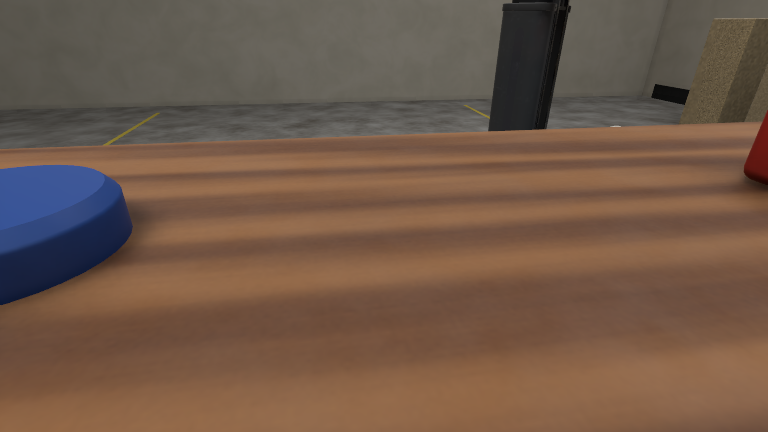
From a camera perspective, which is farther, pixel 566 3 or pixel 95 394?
pixel 566 3

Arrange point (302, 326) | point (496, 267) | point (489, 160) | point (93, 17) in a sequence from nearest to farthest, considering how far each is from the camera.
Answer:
1. point (302, 326)
2. point (496, 267)
3. point (489, 160)
4. point (93, 17)

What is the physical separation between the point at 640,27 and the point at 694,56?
77.4 cm

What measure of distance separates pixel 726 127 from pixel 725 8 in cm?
576.6

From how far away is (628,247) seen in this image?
0.564ft

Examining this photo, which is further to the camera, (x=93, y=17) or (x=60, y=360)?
(x=93, y=17)

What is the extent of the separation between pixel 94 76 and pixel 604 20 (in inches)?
241.11

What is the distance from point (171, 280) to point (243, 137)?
350.6 cm

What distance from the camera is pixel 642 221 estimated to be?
0.20 m

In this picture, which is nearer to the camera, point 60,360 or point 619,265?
point 60,360

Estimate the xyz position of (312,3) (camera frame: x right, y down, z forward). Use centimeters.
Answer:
(-79.8, -237.3, 443.4)

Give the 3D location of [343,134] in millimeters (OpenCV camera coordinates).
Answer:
(-358, -721, 3513)

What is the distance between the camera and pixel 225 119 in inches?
158.16

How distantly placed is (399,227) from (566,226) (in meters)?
0.08

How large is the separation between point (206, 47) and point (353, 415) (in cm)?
515.0

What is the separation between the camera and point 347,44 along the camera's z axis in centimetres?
467.7

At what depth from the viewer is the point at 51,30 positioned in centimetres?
413.3

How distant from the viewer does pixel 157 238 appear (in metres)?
0.18

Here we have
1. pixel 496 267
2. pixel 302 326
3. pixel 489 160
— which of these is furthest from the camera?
pixel 489 160

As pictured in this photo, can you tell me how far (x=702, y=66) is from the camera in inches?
143.59

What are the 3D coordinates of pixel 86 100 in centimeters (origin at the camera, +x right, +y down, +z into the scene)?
(-334.4, -129.8, 446.3)

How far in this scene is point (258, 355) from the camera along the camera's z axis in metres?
0.12

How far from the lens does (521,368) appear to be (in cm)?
11.1
